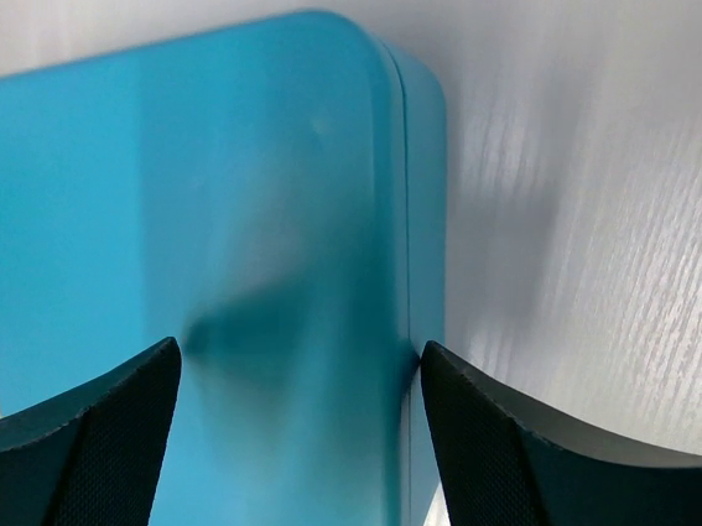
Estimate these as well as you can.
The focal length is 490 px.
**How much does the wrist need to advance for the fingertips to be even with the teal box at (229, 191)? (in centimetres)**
2.3 cm

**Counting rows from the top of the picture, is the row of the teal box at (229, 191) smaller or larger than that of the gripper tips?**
smaller

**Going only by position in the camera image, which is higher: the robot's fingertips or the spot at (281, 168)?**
the spot at (281, 168)

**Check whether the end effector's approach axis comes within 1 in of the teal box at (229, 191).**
no

